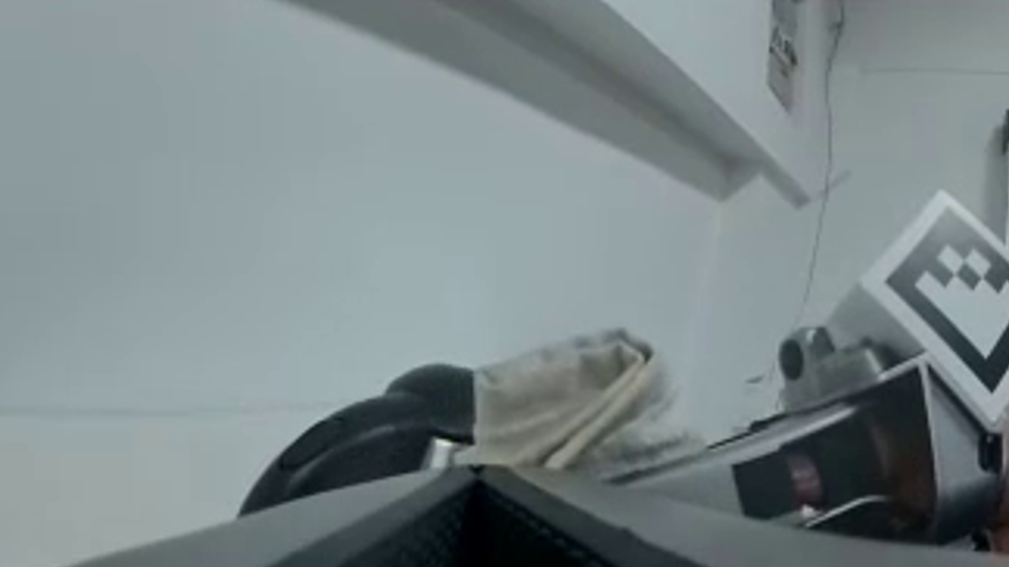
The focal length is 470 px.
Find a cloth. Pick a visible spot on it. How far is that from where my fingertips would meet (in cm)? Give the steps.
Where the fingertips would meet: pixel (522, 461), depth ≈ 11.0 cm
Cloth: pixel (574, 400), depth ≈ 16.2 cm
Ahead = object depth − fingertip depth = 16.2 − 11.0 = 5.2 cm
Right of the fingertips ≈ 2.2 cm
Down from the fingertips ≈ 0.2 cm
Straight-line distance = √(ahead² + right² + down²) = √(5.2² + 2.2² + 0.2²) = 5.6 cm
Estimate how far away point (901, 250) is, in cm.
12.8
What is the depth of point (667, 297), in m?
1.240
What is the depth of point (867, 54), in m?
1.594
